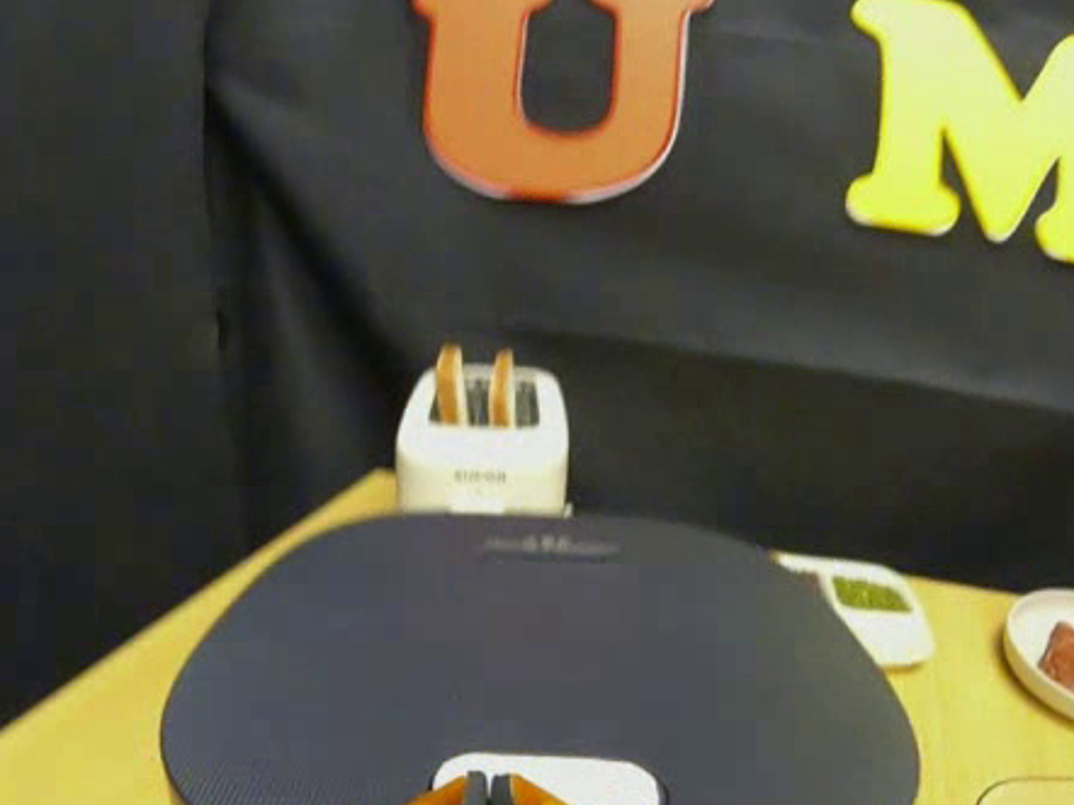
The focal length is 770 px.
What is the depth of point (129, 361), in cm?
78.6
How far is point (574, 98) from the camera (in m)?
0.694
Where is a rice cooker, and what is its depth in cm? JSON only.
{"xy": [535, 687], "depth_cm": 19.4}
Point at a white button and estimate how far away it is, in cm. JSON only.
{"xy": [577, 781], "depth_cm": 15.9}
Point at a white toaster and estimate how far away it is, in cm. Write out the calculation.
Position in the image: (482, 438)
Edge pixels: (399, 430), (567, 430)
Size in the image = 567 - 399 = 168 px
Actual size ≈ 11.5 cm
Depth = focal length × actual size / size in the image = 770 × 11.5 / 168 = 52.7 cm
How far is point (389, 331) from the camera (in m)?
0.827
